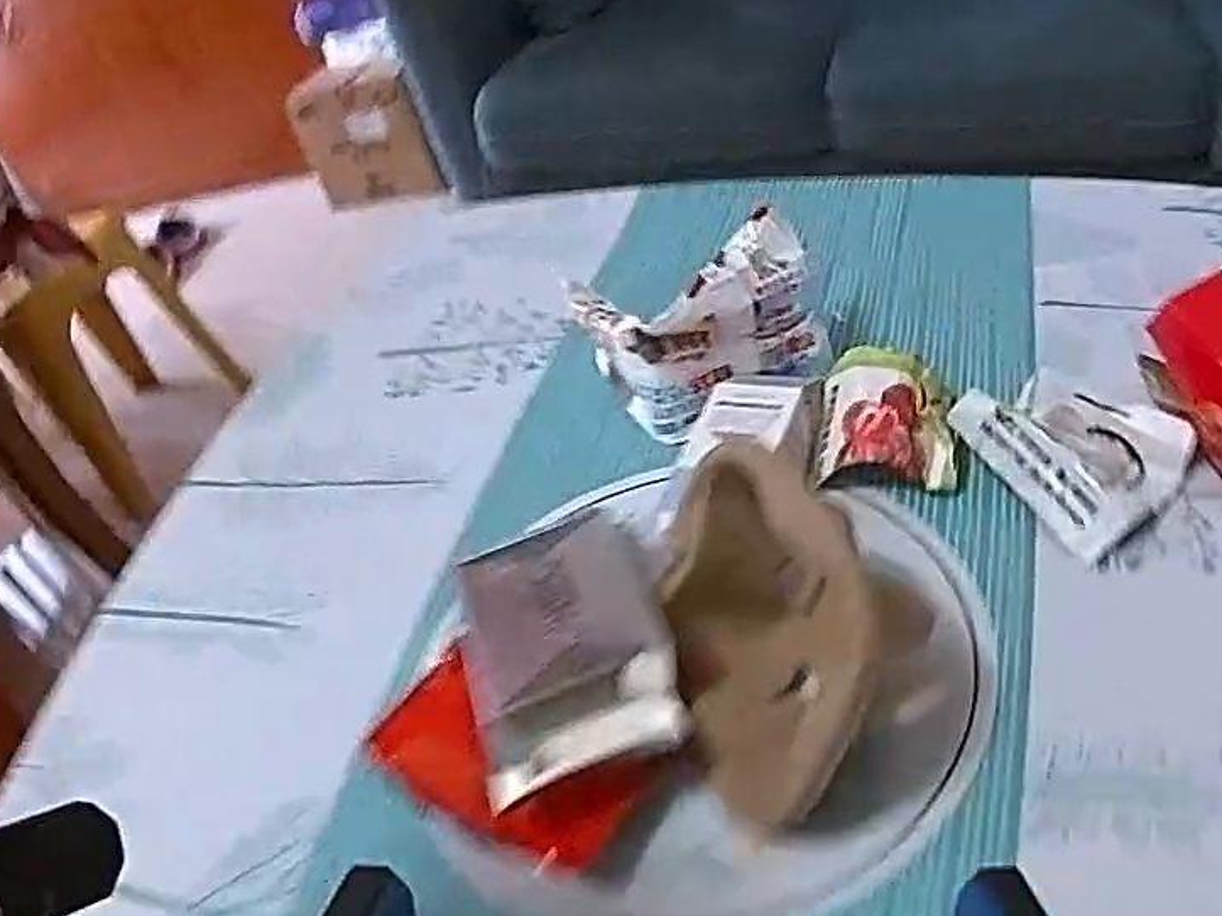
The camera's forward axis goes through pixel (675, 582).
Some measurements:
### What is the position of the red wrapper in mm, measured from the camera along the axes x right, y down, z forward?
-35, 62, 306

